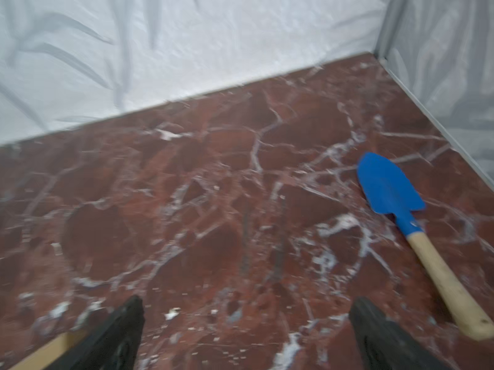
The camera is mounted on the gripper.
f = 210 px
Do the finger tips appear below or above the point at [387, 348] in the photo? above
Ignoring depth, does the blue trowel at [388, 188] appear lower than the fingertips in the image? no
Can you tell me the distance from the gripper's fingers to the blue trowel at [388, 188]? approximately 26.0 cm
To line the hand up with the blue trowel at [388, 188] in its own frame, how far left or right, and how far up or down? right 18.9 cm, down 3.6 cm
